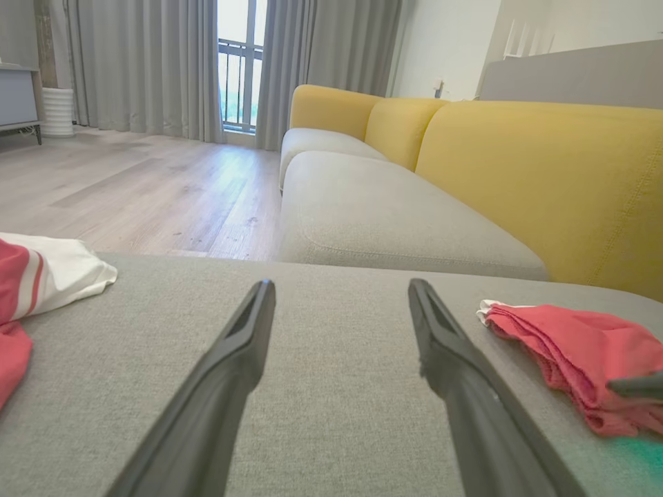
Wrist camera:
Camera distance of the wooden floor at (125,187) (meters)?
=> 1.819 meters
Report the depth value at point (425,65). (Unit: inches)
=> 99.8 inches
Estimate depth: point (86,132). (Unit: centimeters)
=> 307.9 centimeters
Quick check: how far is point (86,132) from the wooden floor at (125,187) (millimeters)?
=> 1834 millimeters
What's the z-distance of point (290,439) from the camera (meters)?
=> 0.198 meters
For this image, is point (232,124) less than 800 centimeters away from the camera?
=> yes
